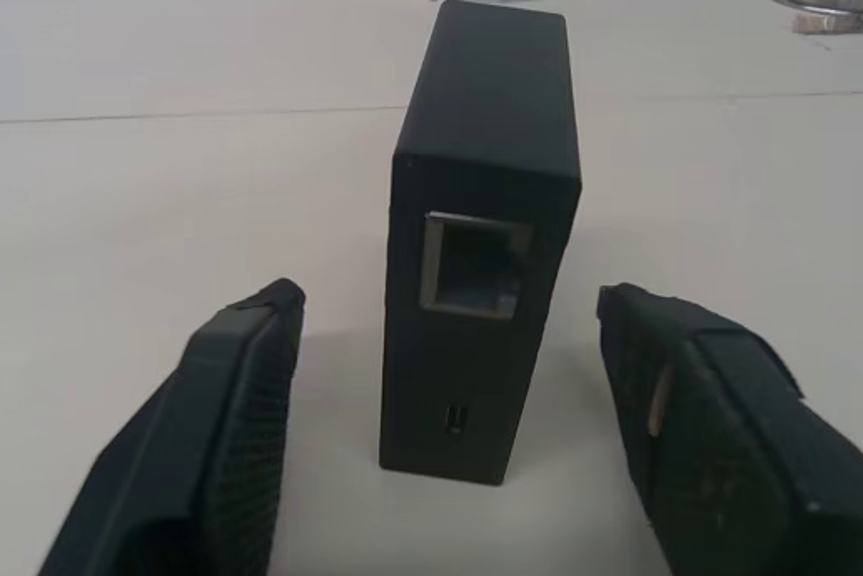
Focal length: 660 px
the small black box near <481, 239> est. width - 2.0 centimeters
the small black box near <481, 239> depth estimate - 7.8 centimeters
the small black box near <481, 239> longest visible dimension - 8.3 centimeters
